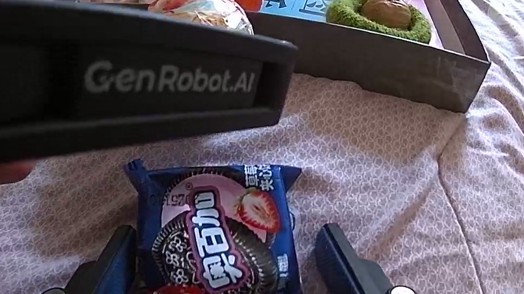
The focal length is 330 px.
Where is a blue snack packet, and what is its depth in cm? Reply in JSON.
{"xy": [217, 259], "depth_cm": 9.7}
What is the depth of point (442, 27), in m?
0.21
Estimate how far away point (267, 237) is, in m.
0.10
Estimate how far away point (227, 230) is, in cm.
10.4
